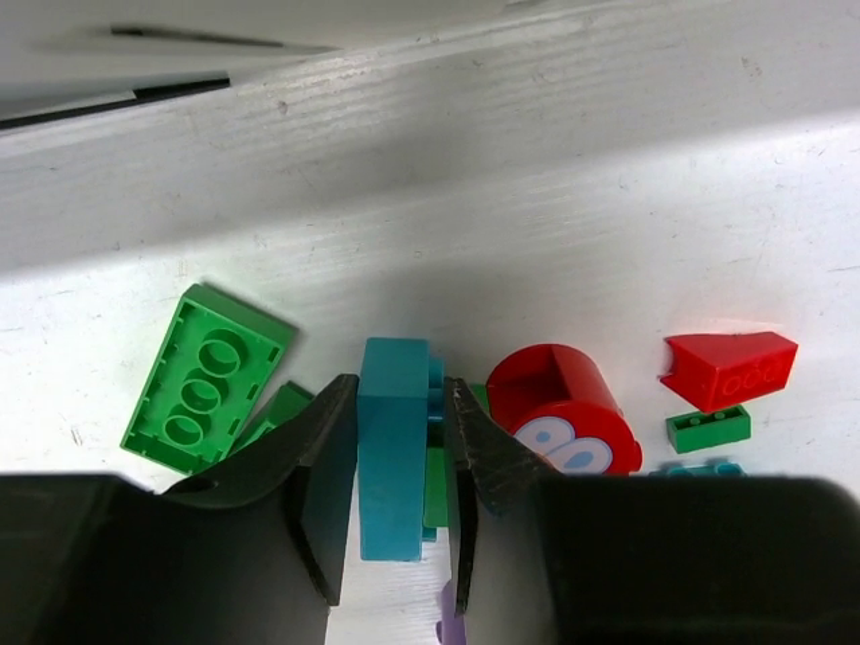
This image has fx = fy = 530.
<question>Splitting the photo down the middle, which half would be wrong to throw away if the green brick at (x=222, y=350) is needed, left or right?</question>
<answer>left</answer>
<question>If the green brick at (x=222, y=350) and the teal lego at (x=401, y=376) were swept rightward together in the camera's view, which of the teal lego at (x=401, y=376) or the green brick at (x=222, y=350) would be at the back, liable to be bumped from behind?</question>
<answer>the green brick</answer>
